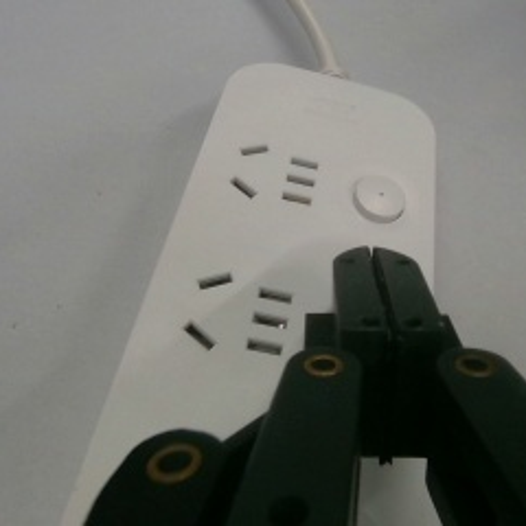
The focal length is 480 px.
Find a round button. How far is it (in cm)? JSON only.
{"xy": [378, 193], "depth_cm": 13.0}
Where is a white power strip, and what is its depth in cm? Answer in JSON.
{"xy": [310, 187], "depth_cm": 12.9}
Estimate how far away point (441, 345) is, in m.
0.078
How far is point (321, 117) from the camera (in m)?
0.142
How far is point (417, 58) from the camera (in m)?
0.218
